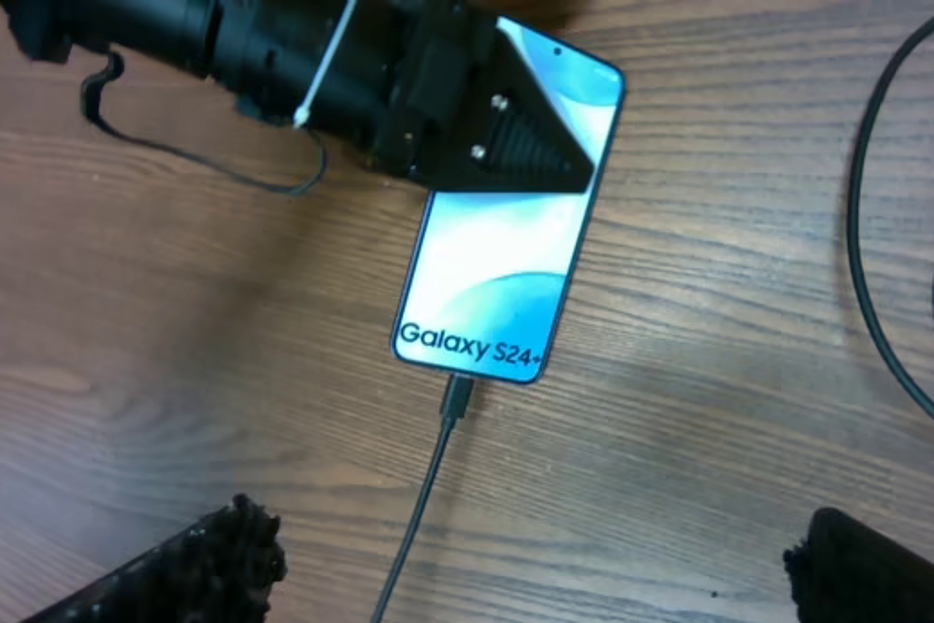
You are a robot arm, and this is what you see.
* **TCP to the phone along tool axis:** 19.0 cm
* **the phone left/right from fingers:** left 2.2 cm
